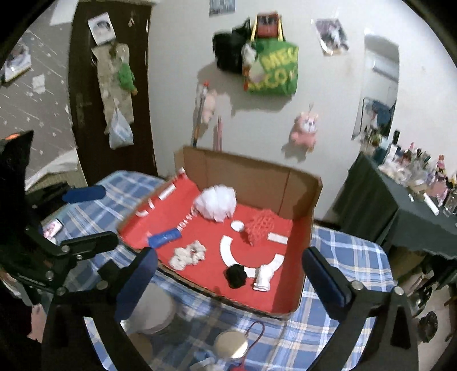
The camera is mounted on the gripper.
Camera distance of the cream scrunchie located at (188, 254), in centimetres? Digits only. 31.1
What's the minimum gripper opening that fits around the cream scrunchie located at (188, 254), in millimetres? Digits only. 35
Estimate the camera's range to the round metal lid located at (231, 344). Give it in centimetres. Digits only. 15.0
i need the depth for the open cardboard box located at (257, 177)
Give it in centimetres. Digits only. 40.7
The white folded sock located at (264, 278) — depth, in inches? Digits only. 11.0
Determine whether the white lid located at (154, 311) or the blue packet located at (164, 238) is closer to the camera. white lid
